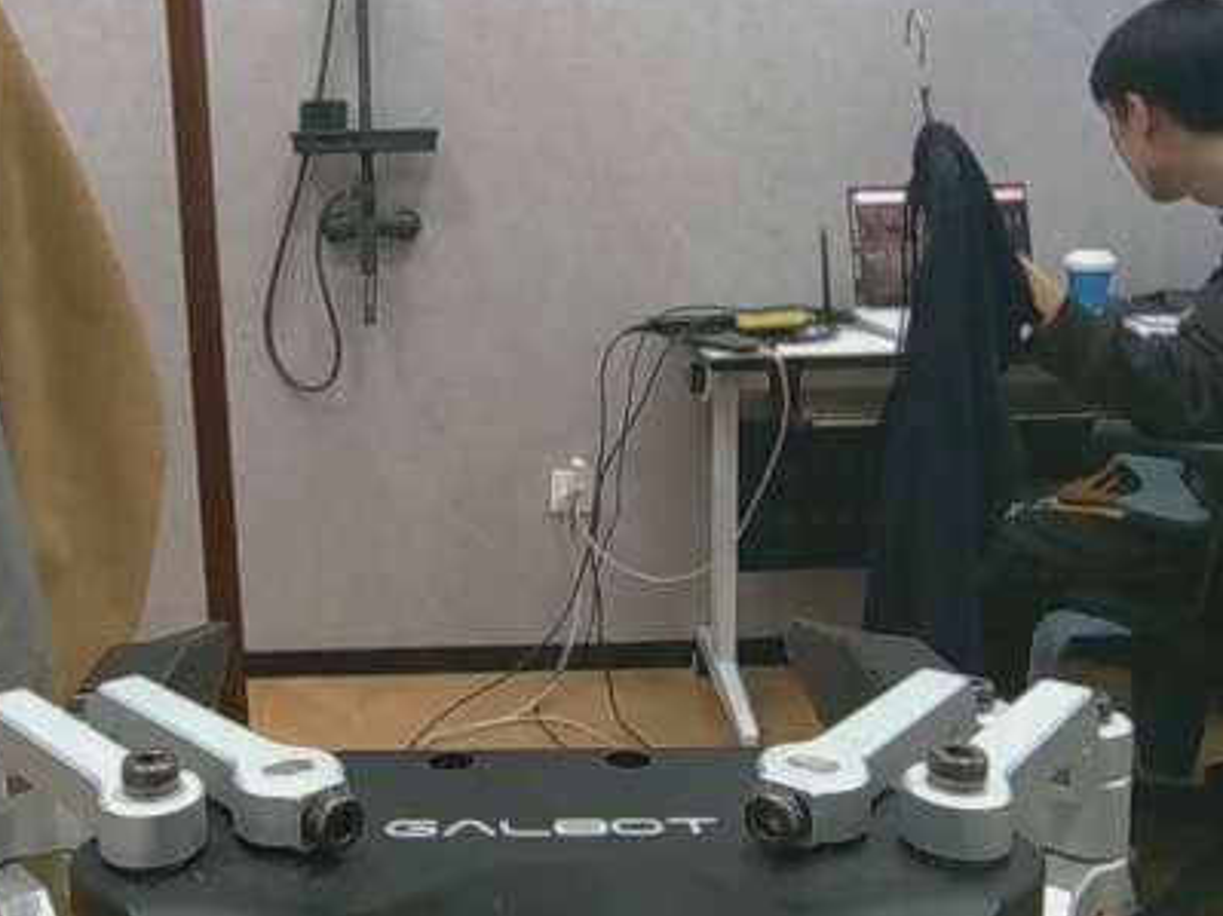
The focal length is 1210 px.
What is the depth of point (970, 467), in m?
1.111
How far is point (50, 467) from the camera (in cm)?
98.1
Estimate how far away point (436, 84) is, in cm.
237.2
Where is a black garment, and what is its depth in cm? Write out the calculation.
Position in the image: (945, 427)
Opposite edges: (892, 390), (1002, 401)
Span in the image = √((1002 − 892)² + (401 − 390)²) = 111 px
Physical span ≈ 9.9 cm
Distance = focal length × physical span / span in the image = 1210 × 9.9 / 111 = 107.9 cm
